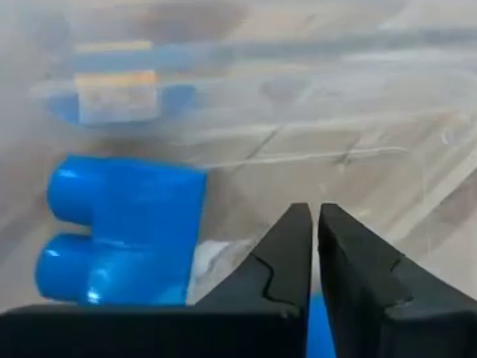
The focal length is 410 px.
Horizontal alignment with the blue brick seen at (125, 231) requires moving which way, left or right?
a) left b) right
a) left
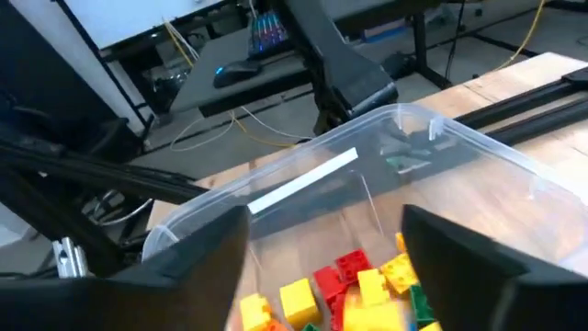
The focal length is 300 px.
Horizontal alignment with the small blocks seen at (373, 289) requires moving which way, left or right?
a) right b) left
a) right
